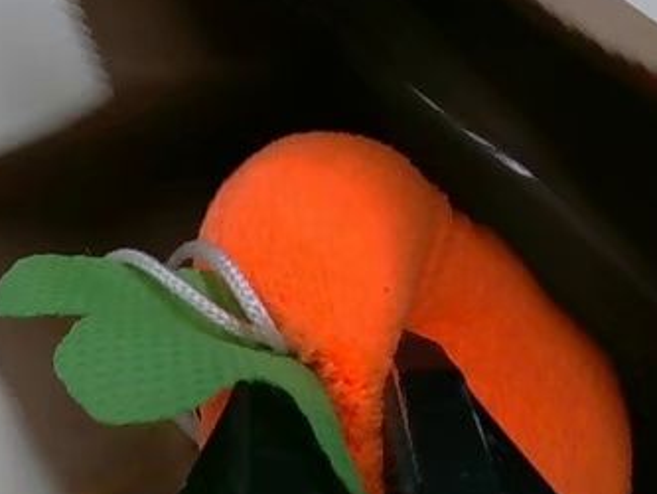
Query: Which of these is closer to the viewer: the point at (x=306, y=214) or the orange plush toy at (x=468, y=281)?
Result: Between the orange plush toy at (x=468, y=281) and the point at (x=306, y=214), the nearer to the camera turns out to be the point at (x=306, y=214).
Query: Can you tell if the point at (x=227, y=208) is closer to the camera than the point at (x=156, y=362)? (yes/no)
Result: no
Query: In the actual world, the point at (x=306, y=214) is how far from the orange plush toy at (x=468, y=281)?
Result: The point at (x=306, y=214) and the orange plush toy at (x=468, y=281) sit about 0.040 m from each other.
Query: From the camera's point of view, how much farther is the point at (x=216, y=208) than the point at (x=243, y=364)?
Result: From the camera, the point at (x=216, y=208) is more distant than the point at (x=243, y=364) by 0.028 m.
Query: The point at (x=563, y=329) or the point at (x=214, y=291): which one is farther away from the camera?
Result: Comparing the point at (x=214, y=291) and the point at (x=563, y=329), the more distant object is the point at (x=563, y=329).
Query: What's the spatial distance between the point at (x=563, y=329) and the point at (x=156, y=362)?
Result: Between the point at (x=563, y=329) and the point at (x=156, y=362), the distance is 0.082 m.
